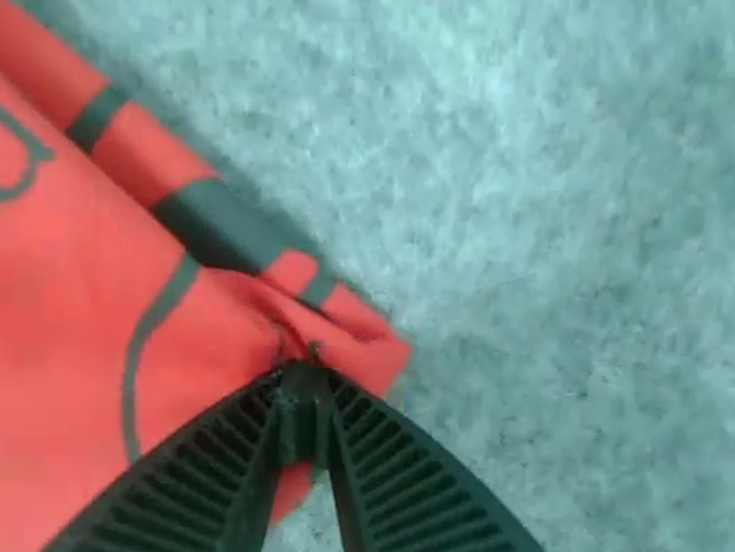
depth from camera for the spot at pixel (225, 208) Looks like 11.5 cm.
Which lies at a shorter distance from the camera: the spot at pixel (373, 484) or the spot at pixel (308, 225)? The spot at pixel (373, 484), it seems.
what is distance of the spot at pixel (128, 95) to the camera The depth is 11.1 cm.
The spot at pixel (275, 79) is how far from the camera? Somewhere near 11.5 cm.
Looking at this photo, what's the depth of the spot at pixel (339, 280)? I'd estimate 12.1 cm.
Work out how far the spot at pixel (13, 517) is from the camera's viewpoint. Roughly 11.7 cm.
